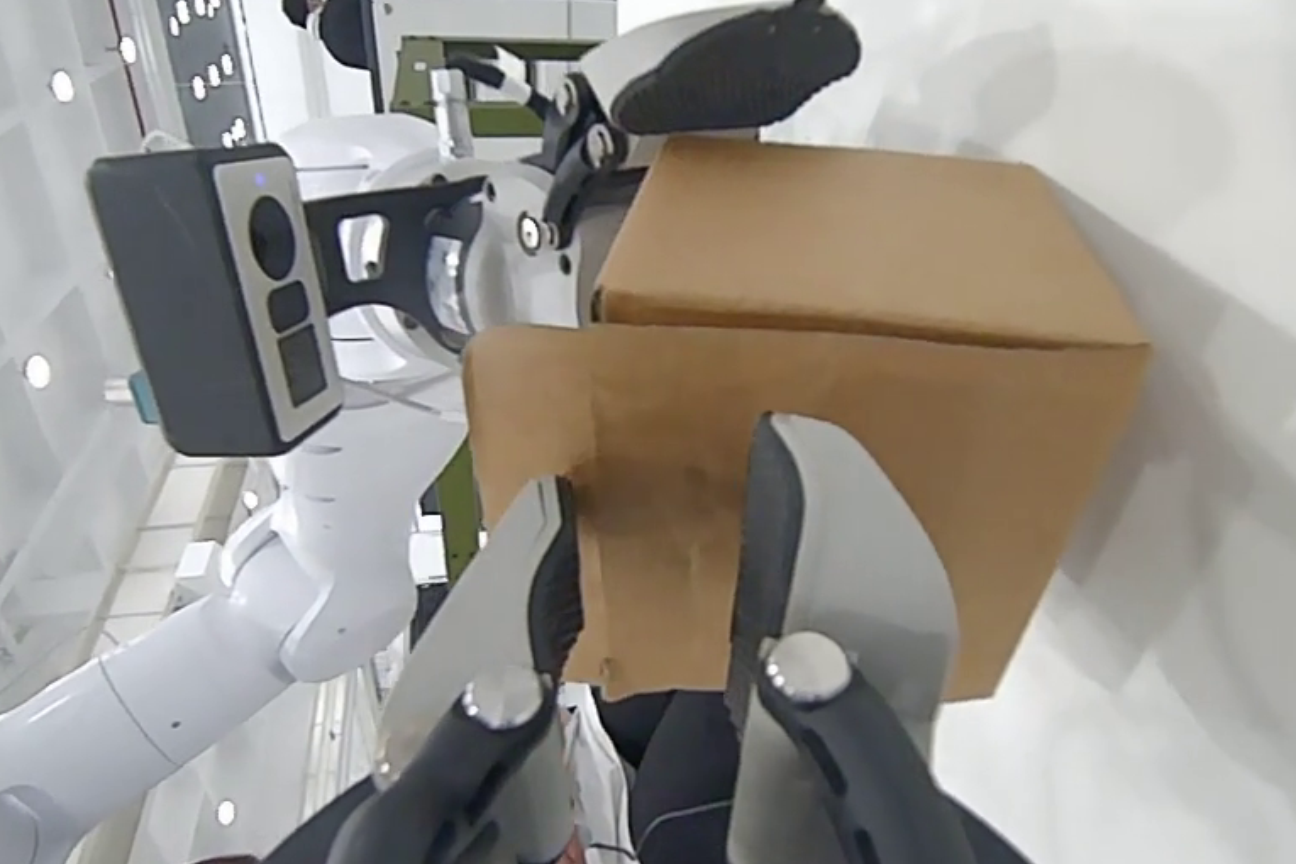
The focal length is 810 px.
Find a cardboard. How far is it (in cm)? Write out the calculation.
Pixel: (932, 310)
Endpoints: (469, 416), (1127, 419)
Apparent size = √((1127 - 469)² + (419 - 416)²) = 658 px
Physical size ≈ 10.7 cm
Distance = focal length · physical size / apparent size = 810 · 10.7 / 658 = 13.2 cm
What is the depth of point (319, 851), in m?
0.08
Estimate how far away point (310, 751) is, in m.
5.91
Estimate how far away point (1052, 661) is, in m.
0.18
